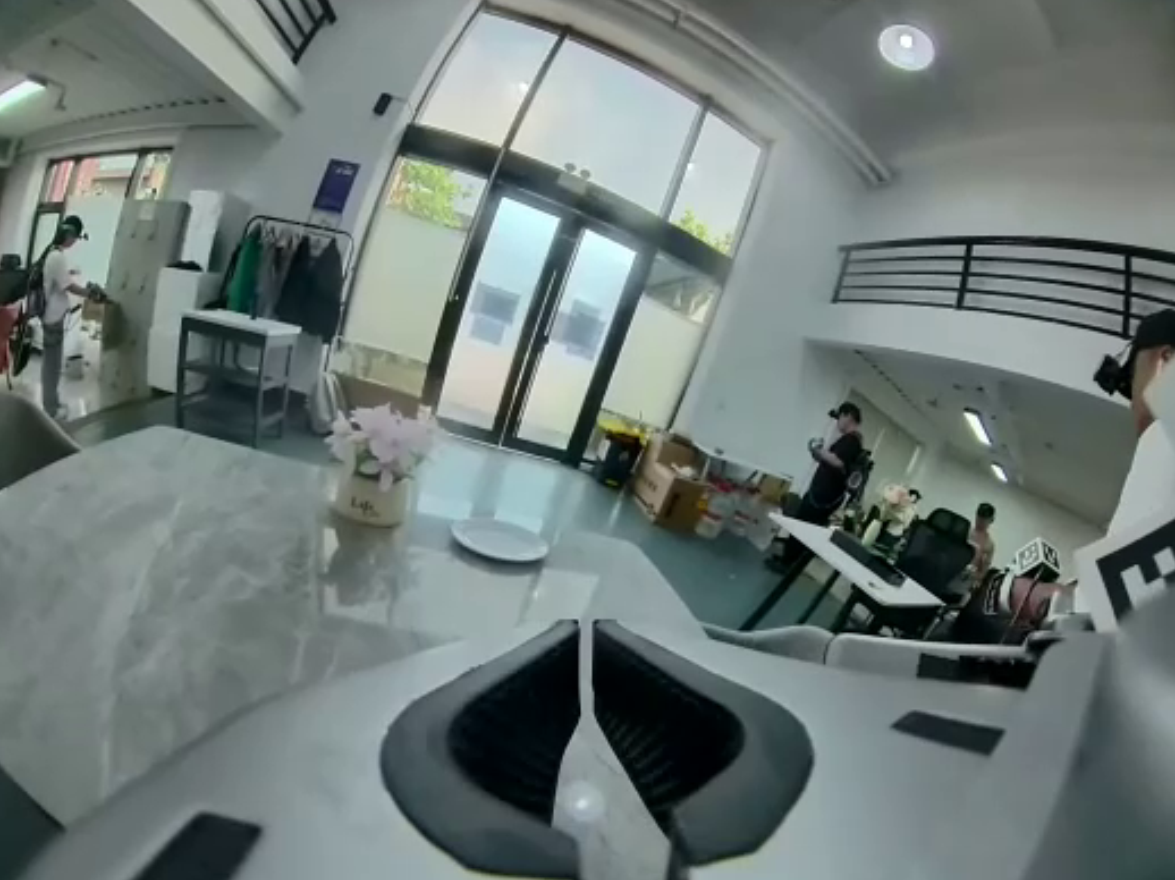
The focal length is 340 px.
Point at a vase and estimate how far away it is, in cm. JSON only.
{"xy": [368, 470], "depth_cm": 44.3}
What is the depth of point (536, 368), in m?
3.159
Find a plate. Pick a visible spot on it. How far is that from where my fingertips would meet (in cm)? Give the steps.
Where the fingertips would meet: pixel (600, 611), depth ≈ 11.0 cm
Plate: pixel (502, 543), depth ≈ 58.7 cm
Ahead = object depth − fingertip depth = 58.7 − 11.0 = 47.7 cm
Right of the fingertips ≈ -14.0 cm
Down from the fingertips ≈ 10.5 cm
Distance = √(ahead² + right² + down²) = √(47.7² + (-14.0)² + 10.5²) = 50.8 cm
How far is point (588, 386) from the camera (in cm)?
336.3
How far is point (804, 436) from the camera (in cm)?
387.1
